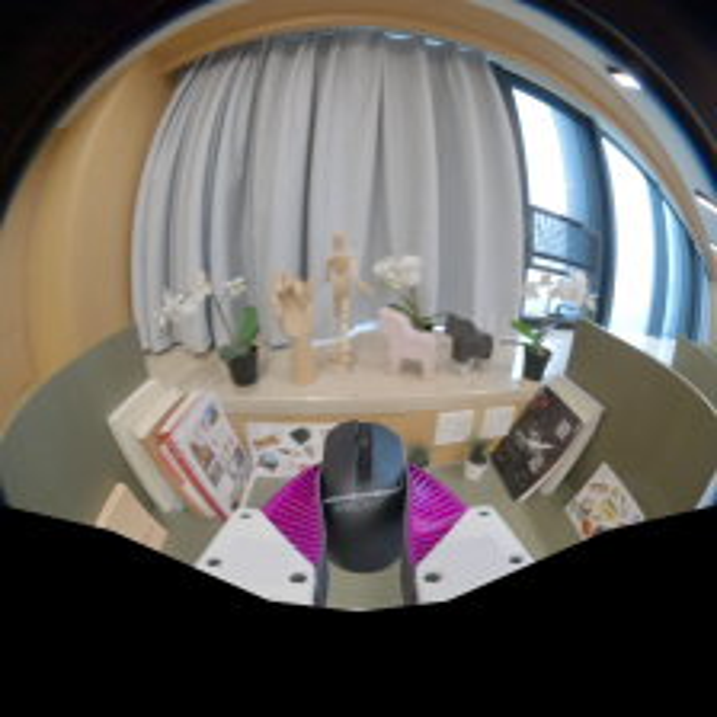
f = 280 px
Operator: Okay, point 369,408 versus point 180,337: which one's closer to the camera?
a: point 369,408
b: point 180,337
Robot: a
Operator: Is point 158,366 further back in the scene than point 552,206?
a: No
b: Yes
Robot: a
Operator: How far does the camera sit from point 561,347?
a: 0.453 m
b: 0.126 m
c: 0.239 m
d: 0.858 m
Robot: d
